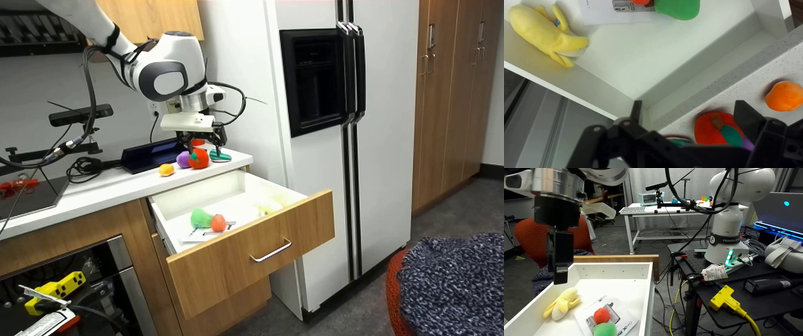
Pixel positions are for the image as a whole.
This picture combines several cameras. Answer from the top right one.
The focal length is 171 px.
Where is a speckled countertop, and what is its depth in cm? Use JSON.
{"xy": [754, 79], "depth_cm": 28.1}
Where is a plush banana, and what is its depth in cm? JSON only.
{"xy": [534, 30], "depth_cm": 28.1}
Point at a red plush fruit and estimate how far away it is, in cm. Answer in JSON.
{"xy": [706, 128], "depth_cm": 28.6}
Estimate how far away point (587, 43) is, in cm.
34.0
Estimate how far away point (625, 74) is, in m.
0.422
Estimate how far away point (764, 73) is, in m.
0.276
